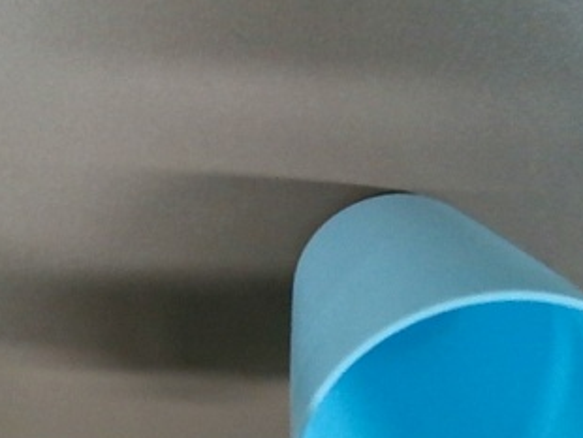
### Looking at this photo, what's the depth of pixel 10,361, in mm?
214

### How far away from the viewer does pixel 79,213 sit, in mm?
200

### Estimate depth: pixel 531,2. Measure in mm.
196

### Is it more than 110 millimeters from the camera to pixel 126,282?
Yes.

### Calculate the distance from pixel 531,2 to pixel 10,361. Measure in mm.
178

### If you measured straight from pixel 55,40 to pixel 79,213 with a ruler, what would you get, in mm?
48

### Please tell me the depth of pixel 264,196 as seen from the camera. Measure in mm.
205

